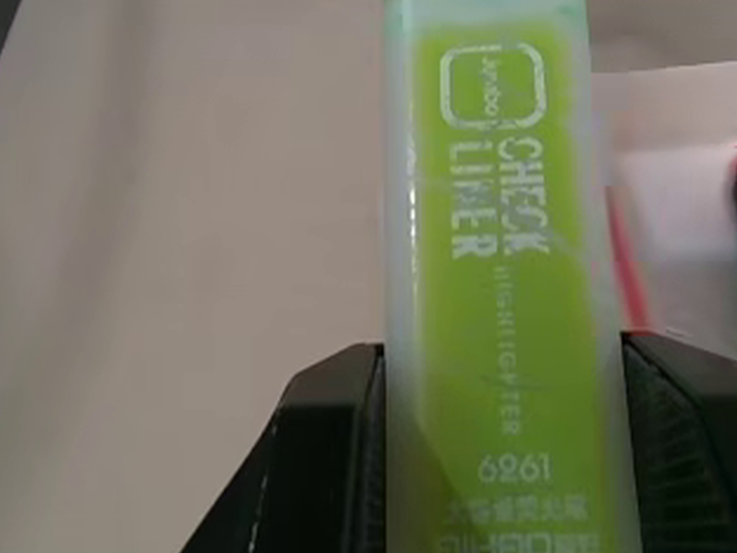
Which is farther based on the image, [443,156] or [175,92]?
[175,92]

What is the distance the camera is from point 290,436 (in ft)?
0.25

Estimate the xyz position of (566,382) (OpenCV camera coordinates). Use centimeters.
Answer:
(1.9, 1.0, 8.7)

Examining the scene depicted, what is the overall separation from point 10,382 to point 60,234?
0.04m

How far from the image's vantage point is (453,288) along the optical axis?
0.09 meters

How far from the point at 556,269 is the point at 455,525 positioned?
0.087 feet

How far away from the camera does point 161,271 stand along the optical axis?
0.654 ft

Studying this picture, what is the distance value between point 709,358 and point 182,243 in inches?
5.50

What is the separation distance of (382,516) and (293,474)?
13 mm

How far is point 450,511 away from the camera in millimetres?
85

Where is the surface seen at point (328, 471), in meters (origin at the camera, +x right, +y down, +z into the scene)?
(-0.003, 0.015, 0.071)

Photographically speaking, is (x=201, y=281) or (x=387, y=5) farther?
(x=201, y=281)

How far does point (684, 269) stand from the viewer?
0.569ft

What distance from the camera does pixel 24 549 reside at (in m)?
0.16

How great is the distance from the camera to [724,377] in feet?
0.26

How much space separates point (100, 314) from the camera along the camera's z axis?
19.5 cm

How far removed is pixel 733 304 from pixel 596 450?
9.5 centimetres

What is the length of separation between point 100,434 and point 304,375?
98 millimetres

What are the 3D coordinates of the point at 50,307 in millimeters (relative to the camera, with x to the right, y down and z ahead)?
(-66, 6, 197)

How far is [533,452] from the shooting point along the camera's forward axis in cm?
8.5
